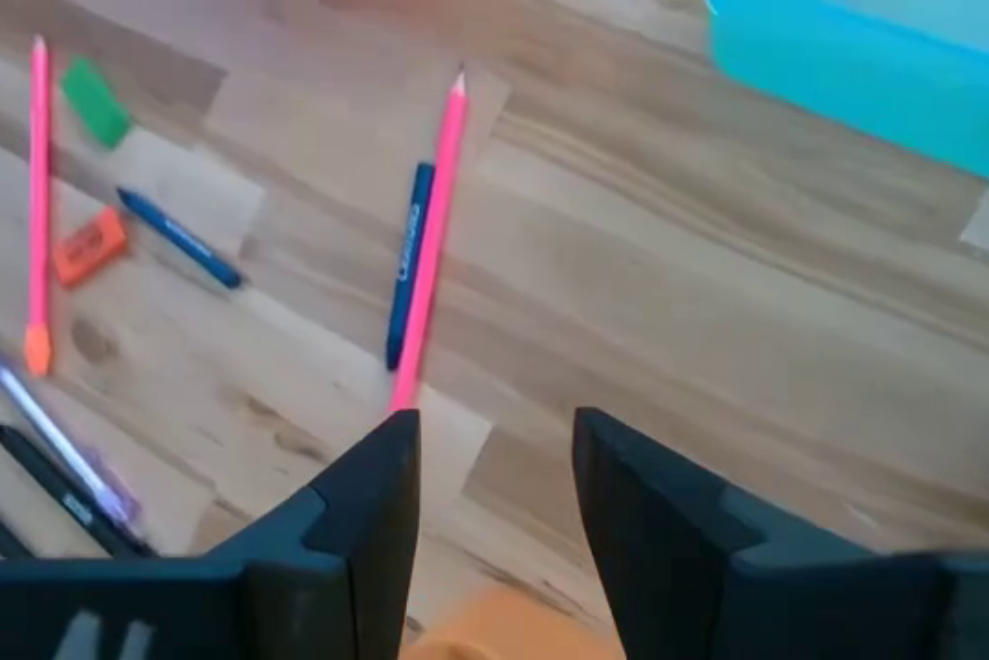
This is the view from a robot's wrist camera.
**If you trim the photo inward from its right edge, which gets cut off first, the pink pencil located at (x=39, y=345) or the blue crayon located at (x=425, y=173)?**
The blue crayon.

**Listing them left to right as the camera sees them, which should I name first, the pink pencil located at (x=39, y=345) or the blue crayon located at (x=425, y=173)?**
The pink pencil.

